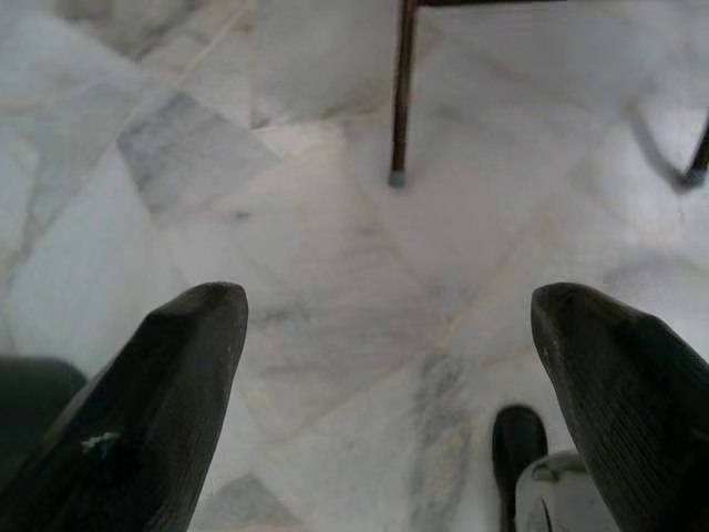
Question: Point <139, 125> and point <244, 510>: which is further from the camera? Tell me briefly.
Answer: It's point <139, 125>.

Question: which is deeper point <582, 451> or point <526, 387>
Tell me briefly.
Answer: That would be point <526, 387>.

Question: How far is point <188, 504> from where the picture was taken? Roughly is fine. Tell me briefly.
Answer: That's 7 centimetres.

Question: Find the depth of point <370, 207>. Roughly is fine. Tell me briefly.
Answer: Maybe 70 centimetres.

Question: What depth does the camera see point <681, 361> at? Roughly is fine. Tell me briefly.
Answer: 6 centimetres, roughly.

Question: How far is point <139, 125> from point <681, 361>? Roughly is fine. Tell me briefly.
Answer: It's about 91 centimetres.

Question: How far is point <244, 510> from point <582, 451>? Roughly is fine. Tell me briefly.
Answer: About 69 centimetres, straight-line.

